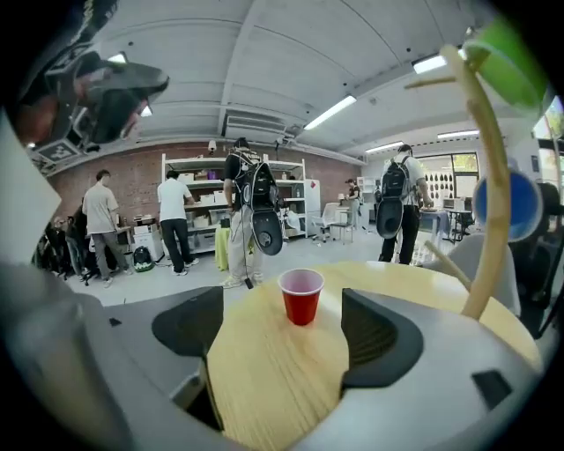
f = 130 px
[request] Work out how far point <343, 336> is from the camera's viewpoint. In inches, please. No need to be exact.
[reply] Approximately 6 in.
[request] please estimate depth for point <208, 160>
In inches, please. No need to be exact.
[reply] Somewhere near 88 in.
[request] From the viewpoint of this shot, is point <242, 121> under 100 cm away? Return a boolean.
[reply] false
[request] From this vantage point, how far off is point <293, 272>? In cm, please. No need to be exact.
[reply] 23 cm, roughly.
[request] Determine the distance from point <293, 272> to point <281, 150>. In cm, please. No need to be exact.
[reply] I'd say 410 cm.
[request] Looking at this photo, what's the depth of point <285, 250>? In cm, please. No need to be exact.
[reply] I'd say 276 cm.
